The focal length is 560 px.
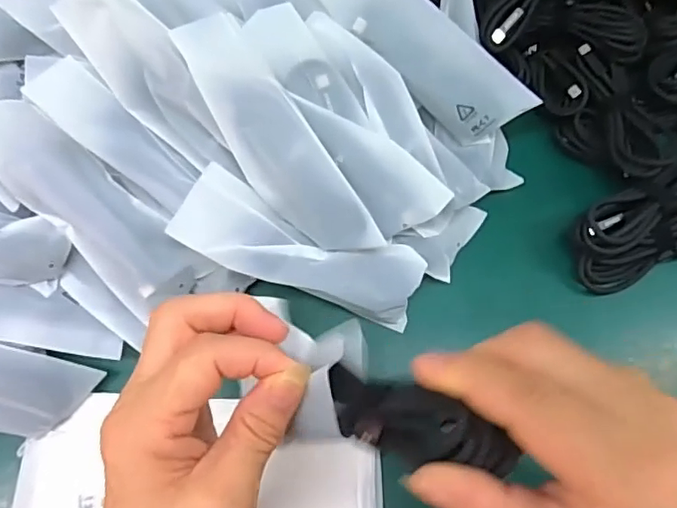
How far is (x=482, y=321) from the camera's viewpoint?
364mm

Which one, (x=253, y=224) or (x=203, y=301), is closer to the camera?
(x=203, y=301)

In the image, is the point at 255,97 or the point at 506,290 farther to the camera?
the point at 506,290

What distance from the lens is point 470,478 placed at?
0.569 feet

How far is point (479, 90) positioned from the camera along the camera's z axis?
0.344 meters

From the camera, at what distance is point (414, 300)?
0.362 meters

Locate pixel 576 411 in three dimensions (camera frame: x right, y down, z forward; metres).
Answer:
(0.072, 0.047, 0.169)

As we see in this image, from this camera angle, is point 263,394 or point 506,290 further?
point 506,290

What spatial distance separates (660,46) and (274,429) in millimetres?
356

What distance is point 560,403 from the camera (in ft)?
0.563

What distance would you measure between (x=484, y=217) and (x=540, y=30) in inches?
5.91

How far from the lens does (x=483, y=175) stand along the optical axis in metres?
0.369

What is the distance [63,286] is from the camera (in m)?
0.339

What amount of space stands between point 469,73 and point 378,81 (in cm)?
5.9

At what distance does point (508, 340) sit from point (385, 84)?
7.76 inches

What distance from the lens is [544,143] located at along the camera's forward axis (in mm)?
391

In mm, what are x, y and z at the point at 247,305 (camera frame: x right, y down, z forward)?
(-37, 21, 233)

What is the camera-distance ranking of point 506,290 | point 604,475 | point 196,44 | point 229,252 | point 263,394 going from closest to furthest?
point 604,475 < point 263,394 < point 196,44 < point 229,252 < point 506,290

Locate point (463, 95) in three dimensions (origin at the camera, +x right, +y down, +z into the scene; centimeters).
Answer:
(7.9, -10.1, 34.8)

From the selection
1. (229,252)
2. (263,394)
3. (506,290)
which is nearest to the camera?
(263,394)

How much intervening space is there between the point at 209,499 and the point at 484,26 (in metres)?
0.333

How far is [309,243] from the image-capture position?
33.6 centimetres

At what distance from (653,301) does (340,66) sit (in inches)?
10.18
